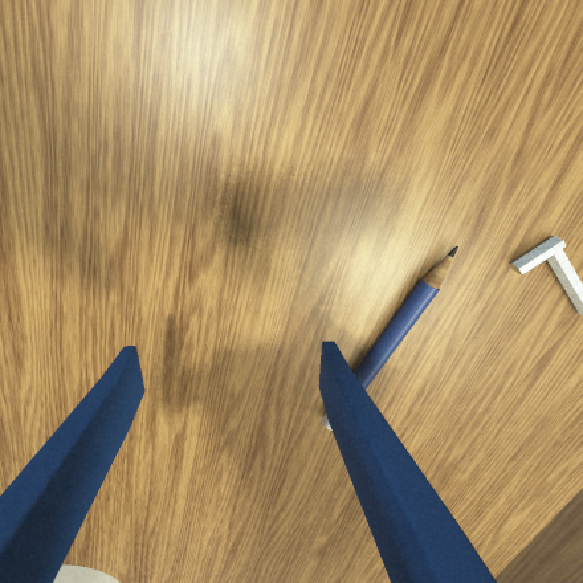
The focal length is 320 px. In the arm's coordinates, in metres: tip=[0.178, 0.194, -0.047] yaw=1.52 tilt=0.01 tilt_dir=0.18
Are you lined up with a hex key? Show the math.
Hex key: pixel (561, 270)
Where the gripper would land: (234, 308)
Error right in the picture ≈ 0.160 m
Error up in the picture ≈ 0.018 m
Picture right, in the arm's axes = (cos(yaw), sin(yaw)) = (cos(1.52), sin(1.52)) = (0.051, 0.999)
Picture up, in the arm's axes = (-sin(yaw), cos(yaw)) = (-0.999, 0.051)
Move = error right × picture right + error up × picture up = 0.160 × (0.051, 0.999) + 0.018 × (-0.999, 0.051) = (-0.010, 0.161) m
Target = tip + move = (0.178, 0.194) + (-0.010, 0.161) = (0.168, 0.355) m
Length of the move = √((-0.010)² + 0.161²) = 0.161 m
Lined up (within 0.02 m)? 0.161 ≥ 0.02, so no
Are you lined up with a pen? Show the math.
Pen: pixel (402, 323)
Where the gripper would land: (234, 308)
Error right in the picture ≈ 0.085 m
Error up in the picture ≈ -0.008 m
Picture right, in the arm's axes = (cos(yaw), sin(yaw)) = (cos(1.52), sin(1.52)) = (0.051, 0.999)
Picture up, in the arm's axes = (-sin(yaw), cos(yaw)) = (-0.999, 0.051)
Move = error right × picture right + error up × picture up = 0.085 × (0.051, 0.999) + (-0.008) × (-0.999, 0.051) = (0.012, 0.085) m
Target = tip + move = (0.178, 0.194) + (0.012, 0.085) = (0.190, 0.279) m
Length of the move = √(0.012² + 0.085²) = 0.086 m
Lined up (within 0.02 m)? 0.086 ≥ 0.02, so no
